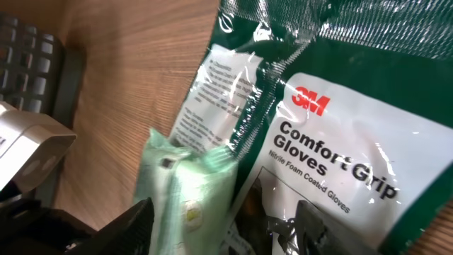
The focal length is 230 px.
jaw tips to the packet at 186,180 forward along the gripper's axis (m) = 0.016
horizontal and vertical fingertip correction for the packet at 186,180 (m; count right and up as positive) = -0.018, 0.003
